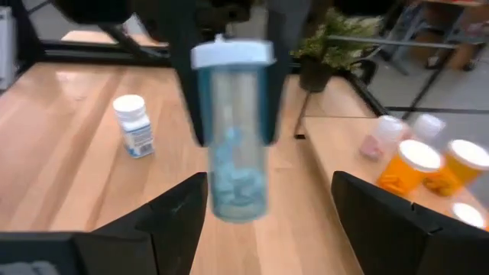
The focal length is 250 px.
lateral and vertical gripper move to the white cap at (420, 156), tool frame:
Right by 19 cm, down by 6 cm
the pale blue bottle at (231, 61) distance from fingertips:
5 cm
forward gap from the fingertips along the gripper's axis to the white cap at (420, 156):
15 cm
